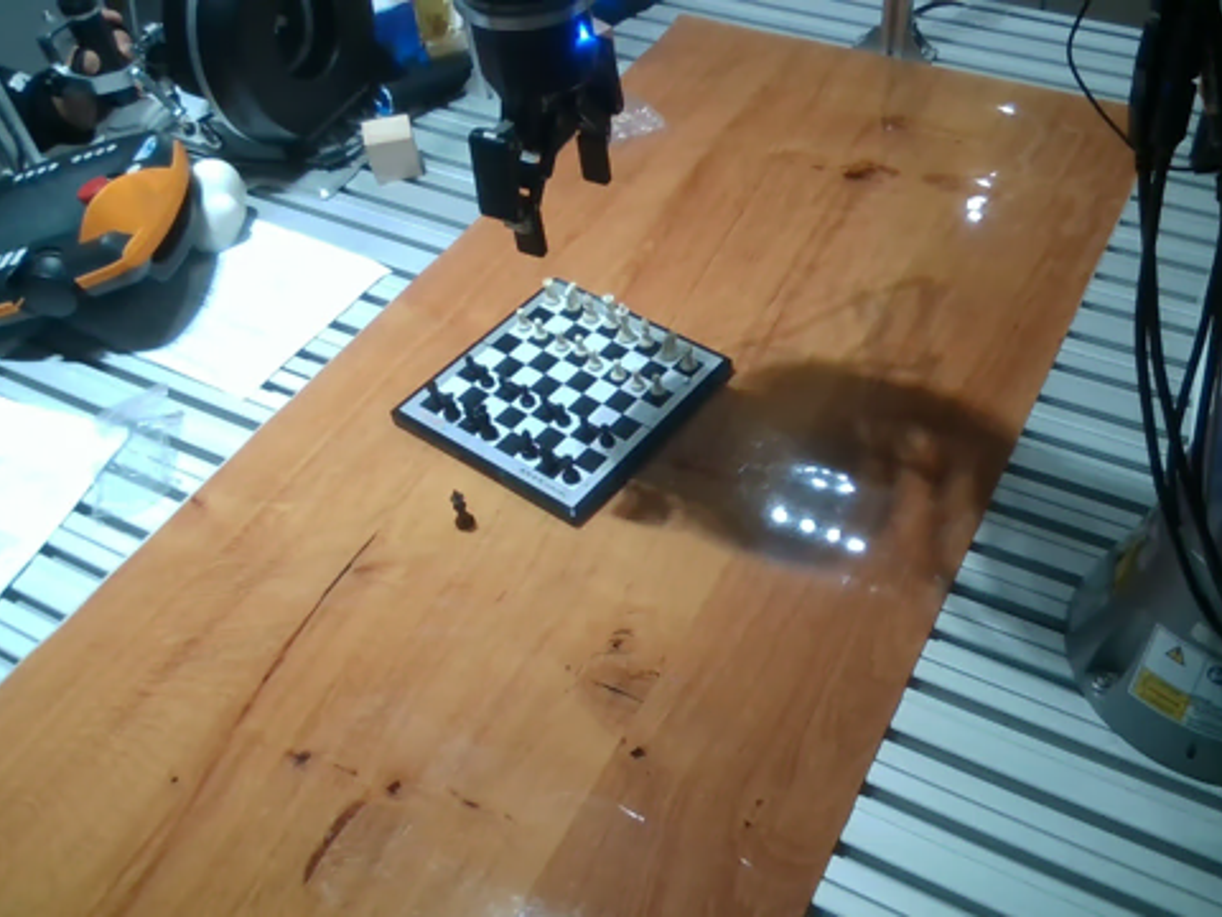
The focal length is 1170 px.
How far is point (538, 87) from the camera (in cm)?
72.4
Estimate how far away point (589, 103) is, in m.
0.789
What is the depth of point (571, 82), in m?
0.730
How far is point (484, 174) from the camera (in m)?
0.742
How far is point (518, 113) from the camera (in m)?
0.738
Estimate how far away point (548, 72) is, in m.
0.717
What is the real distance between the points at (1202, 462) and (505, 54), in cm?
48.4
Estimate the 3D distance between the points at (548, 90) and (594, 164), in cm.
13.0
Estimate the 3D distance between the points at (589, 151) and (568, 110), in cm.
6.9
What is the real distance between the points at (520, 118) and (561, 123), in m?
0.032
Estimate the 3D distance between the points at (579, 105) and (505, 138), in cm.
7.4
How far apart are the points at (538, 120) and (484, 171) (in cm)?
4.9
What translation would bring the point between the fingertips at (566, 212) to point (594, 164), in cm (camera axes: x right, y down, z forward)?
1.9, -3.8, 1.4
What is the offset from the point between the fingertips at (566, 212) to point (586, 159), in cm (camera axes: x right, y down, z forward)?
1.3, -4.2, 1.4
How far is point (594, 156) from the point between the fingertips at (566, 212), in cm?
4.7
